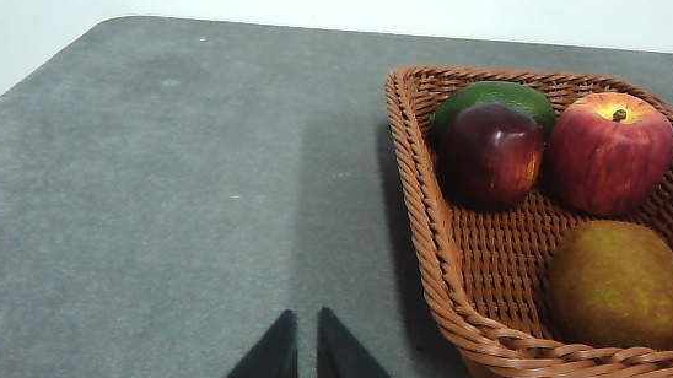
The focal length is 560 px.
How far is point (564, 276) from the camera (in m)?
0.258
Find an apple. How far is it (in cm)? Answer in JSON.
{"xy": [612, 154], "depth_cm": 32.1}
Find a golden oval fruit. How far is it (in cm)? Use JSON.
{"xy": [620, 284], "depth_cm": 23.9}
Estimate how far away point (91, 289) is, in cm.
29.2
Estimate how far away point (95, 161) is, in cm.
40.0
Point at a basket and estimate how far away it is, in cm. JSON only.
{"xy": [446, 253], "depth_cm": 23.4}
